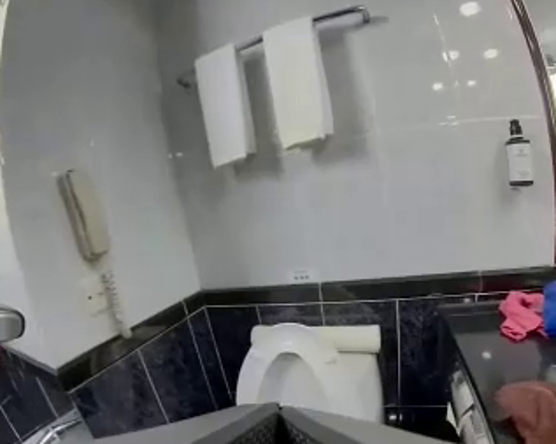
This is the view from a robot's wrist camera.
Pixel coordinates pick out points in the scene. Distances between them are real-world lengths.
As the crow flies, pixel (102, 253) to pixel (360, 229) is 681 millimeters.
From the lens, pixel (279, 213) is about 814 millimeters away.
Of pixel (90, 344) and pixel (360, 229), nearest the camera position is pixel (90, 344).
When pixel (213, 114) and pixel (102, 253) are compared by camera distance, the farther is pixel (213, 114).
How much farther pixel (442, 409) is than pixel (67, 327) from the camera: 183 millimeters.
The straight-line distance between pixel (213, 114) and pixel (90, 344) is 705 millimeters.
